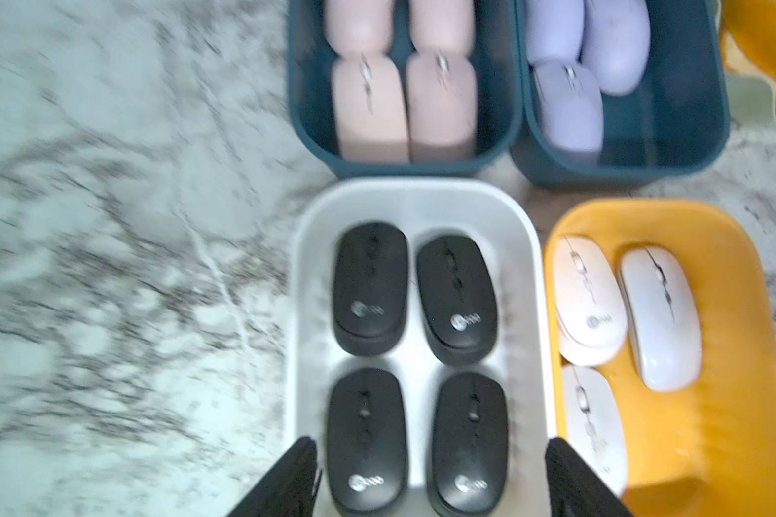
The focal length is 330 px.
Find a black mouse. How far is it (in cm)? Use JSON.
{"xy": [471, 422], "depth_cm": 23.1}
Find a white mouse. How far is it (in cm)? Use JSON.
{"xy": [666, 323], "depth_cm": 26.4}
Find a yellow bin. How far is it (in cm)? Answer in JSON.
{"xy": [715, 487], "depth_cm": 25.9}
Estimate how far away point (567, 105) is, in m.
0.25
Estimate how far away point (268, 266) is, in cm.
25.3
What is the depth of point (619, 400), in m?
0.27
